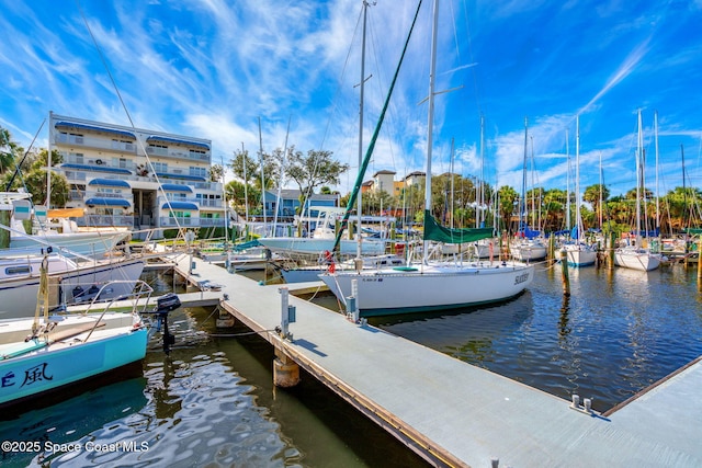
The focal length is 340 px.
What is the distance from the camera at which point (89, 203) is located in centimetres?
3744

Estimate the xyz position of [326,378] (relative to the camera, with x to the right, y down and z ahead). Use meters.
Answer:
(-0.44, 2.60, 6.09)

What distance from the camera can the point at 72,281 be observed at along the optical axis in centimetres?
1205

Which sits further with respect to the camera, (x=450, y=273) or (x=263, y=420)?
(x=450, y=273)

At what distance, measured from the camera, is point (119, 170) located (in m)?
44.6

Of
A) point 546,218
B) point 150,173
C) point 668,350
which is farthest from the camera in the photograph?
point 546,218

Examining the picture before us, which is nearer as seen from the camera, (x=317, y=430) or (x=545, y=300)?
(x=317, y=430)

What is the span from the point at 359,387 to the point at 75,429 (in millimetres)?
5102

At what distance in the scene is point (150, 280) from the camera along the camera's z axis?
21.9 meters

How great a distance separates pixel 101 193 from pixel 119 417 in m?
41.0

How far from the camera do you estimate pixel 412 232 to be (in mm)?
31188

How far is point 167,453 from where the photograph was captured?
17.4 feet

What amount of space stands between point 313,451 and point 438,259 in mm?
13771

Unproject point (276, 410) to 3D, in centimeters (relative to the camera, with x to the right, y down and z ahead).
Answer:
(-145, 347, 666)

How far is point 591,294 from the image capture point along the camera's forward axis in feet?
60.6

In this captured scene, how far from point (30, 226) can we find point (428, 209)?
2020cm

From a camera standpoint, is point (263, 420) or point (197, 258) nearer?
point (263, 420)

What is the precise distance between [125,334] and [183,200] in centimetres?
3985

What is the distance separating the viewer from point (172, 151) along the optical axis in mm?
48719

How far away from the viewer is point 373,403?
509cm

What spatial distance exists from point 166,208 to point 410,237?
29644mm

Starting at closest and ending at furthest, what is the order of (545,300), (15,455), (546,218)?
(15,455), (545,300), (546,218)

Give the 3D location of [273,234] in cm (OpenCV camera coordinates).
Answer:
(-632, 0, 2773)
